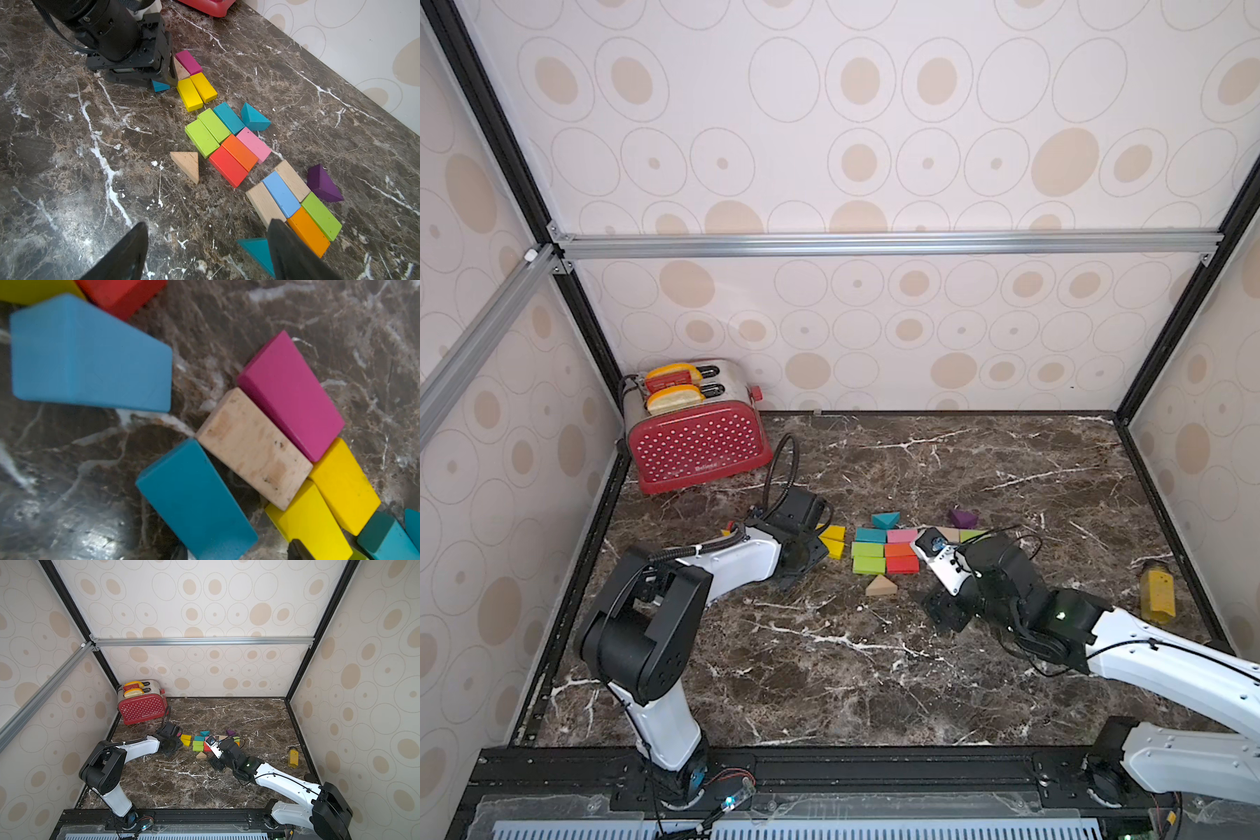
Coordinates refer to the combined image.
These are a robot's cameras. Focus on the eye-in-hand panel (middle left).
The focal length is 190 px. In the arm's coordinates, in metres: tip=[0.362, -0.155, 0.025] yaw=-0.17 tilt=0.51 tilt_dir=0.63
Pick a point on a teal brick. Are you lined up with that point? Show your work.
Teal brick: pixel (195, 504)
Spot straight below the gripper: (235, 549)
Gap right in the picture ≈ -0.020 m
Gap up in the picture ≈ 0.026 m
Picture right, in the arm's axes = (cos(yaw), sin(yaw)) = (cos(-0.17), sin(-0.17)) = (0.986, -0.169)
Picture up, in the arm's axes = (-sin(yaw), cos(yaw)) = (0.169, 0.986)
Move = gap right * picture right + gap up * picture up = -0.020 * (0.986, -0.169) + 0.026 * (0.169, 0.986) = (-0.015, 0.029) m
Goal = tip + move = (0.362, -0.155) + (-0.015, 0.029) = (0.347, -0.126) m
Length of the move = sqrt((-0.015)^2 + 0.029^2) = 0.033 m
Lined up (within 0.02 m)? 0.033 >= 0.02, so no
